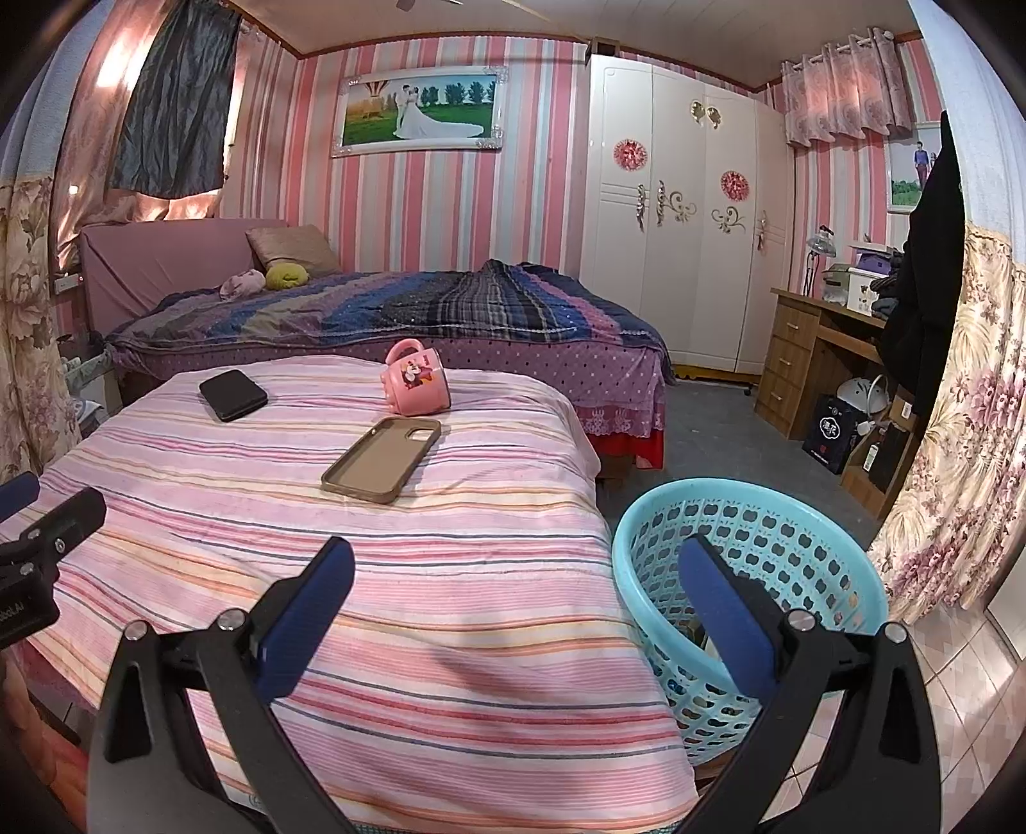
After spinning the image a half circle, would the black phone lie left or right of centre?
right
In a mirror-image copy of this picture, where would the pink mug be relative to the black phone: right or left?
left
